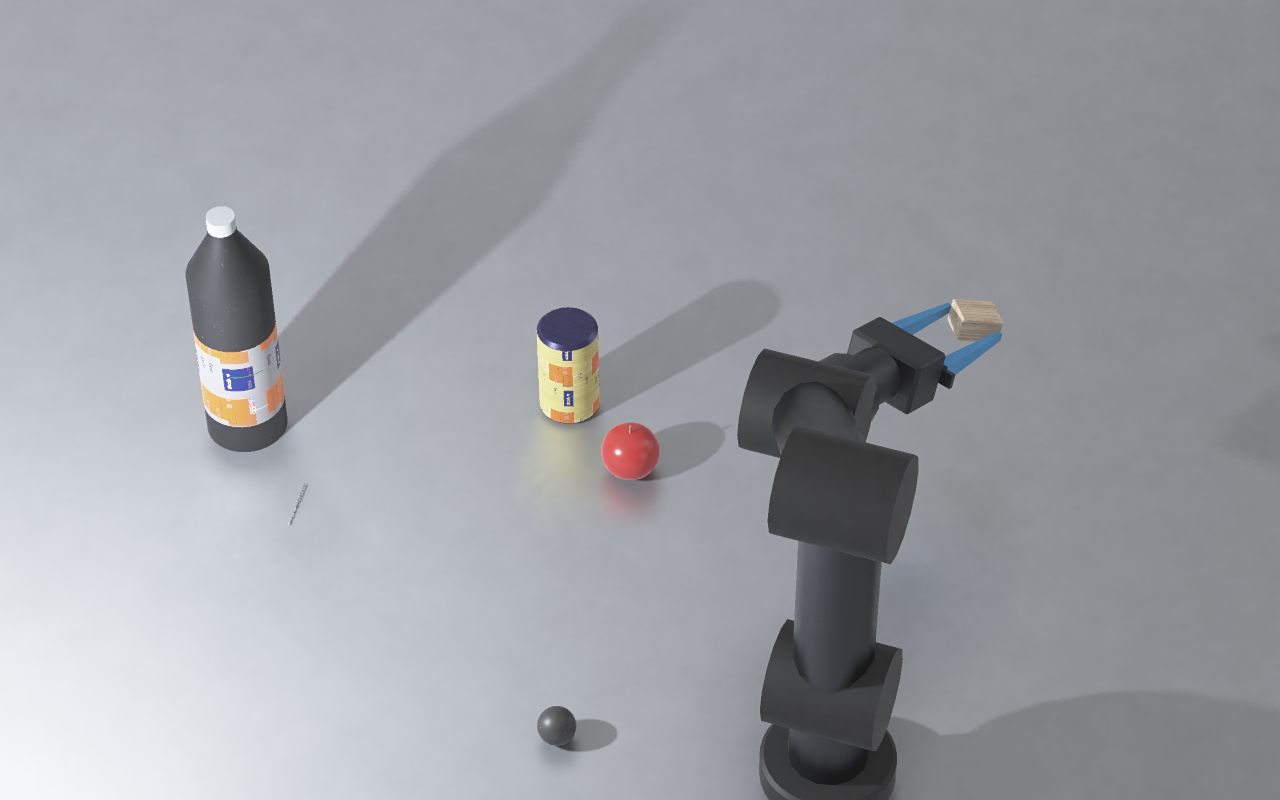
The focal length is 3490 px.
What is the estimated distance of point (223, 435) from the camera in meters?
3.785

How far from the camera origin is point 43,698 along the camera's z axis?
11.686 ft

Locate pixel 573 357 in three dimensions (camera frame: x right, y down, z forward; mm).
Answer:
(-71, -46, 3741)

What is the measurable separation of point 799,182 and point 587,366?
1.510 feet

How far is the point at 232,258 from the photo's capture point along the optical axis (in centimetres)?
361.6

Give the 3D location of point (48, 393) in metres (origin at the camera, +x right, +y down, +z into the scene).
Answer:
(-0.654, -0.007, 3.860)

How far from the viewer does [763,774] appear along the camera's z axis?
345.0 cm

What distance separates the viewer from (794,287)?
156.08 inches

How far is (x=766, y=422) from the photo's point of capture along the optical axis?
3443 millimetres

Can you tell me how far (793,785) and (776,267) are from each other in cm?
76.7

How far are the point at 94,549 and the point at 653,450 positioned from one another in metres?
0.603

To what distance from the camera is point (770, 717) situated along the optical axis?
3.368 metres

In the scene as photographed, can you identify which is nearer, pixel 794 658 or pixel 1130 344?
pixel 794 658

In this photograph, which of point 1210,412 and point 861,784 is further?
point 1210,412

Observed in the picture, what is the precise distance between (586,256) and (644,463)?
0.366 metres

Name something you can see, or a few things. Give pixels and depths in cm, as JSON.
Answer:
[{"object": "bottle", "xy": [236, 337], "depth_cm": 366.9}, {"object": "can", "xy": [568, 365], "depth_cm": 374.9}]

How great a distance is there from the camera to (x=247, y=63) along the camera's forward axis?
424.1cm

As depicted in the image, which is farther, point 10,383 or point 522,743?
point 10,383
